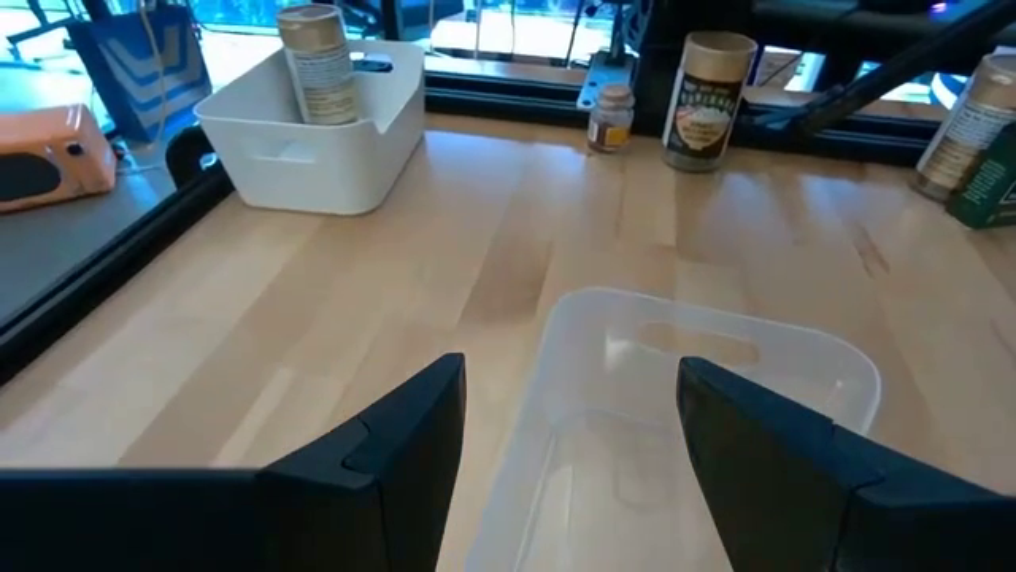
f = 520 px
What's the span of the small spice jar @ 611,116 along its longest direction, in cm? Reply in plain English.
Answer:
close to 6.3 cm
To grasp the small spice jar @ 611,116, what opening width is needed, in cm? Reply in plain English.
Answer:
Best guess: 4.0 cm.
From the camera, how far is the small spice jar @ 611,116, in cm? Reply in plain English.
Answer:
About 49.1 cm from the camera.
